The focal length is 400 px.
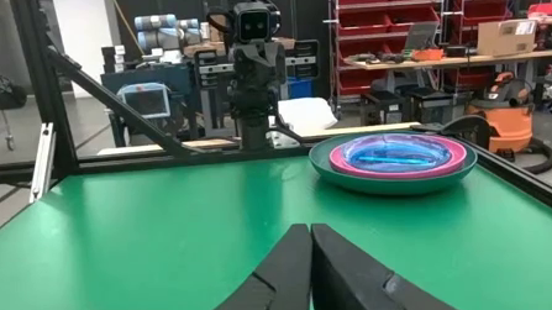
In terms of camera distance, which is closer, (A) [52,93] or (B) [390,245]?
(B) [390,245]

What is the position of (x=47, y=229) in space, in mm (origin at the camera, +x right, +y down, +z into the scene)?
(-310, 100, 528)

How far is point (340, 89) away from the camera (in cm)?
384.8

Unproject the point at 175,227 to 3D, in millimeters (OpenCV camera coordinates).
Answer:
(-130, 94, 510)

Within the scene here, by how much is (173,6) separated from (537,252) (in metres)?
4.05

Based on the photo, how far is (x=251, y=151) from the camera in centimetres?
75.8

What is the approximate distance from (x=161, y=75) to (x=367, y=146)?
7.501 ft

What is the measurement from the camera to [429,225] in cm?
47.6

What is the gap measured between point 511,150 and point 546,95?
140.7cm

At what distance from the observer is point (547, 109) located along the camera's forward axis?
384.7 centimetres

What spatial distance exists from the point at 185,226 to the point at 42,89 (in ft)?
1.30

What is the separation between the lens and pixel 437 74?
3440 mm

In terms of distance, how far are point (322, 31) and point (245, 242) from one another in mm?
3995

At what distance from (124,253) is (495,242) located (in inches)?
16.37

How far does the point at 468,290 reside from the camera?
35.5cm

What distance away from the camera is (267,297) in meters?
0.06

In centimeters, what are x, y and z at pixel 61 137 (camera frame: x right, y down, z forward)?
(-39.4, -3.2, 72.3)

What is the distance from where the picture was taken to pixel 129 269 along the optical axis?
424 millimetres

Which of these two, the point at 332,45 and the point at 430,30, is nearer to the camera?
the point at 430,30

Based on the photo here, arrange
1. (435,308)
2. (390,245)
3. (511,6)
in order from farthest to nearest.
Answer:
(511,6), (390,245), (435,308)

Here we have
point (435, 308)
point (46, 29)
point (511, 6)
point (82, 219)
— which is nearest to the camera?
point (435, 308)

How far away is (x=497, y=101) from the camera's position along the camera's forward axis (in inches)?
110.14
